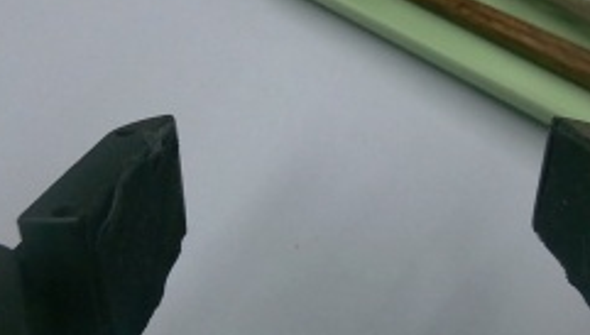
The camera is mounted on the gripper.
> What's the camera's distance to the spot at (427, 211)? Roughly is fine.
0.17 metres
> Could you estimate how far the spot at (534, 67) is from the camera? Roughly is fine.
0.18 metres
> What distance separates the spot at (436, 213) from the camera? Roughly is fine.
0.17 metres
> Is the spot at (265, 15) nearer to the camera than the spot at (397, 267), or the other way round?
the spot at (397, 267)
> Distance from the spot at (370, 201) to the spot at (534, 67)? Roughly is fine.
0.08 metres
